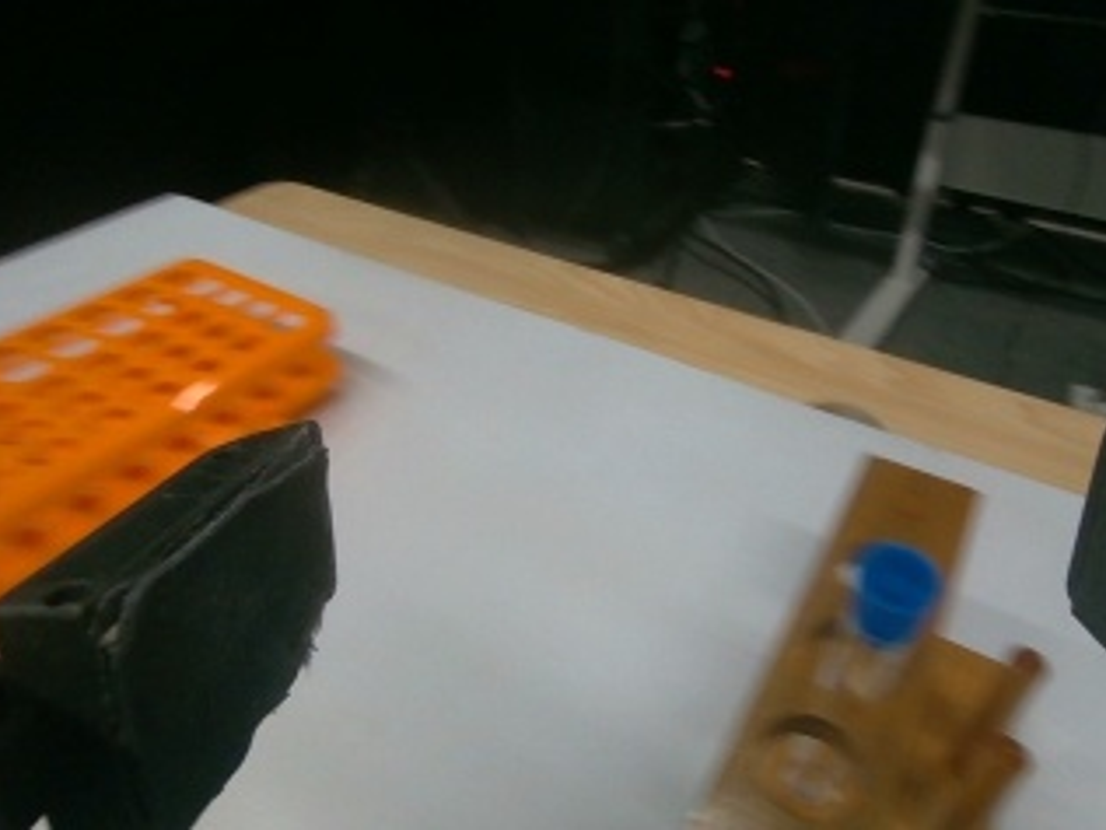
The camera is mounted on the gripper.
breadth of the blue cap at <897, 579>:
0.6 in
